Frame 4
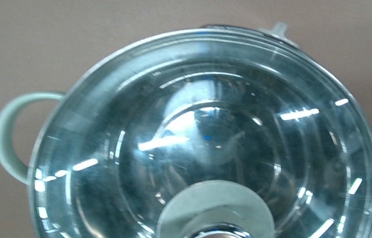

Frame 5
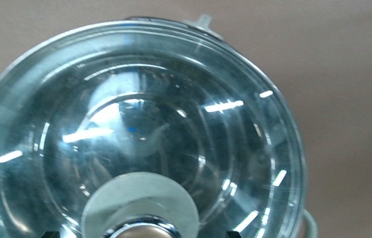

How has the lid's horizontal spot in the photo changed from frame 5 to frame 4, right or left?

Right

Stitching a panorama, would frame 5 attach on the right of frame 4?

Yes

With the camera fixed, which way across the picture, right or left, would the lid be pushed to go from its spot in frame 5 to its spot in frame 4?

Right

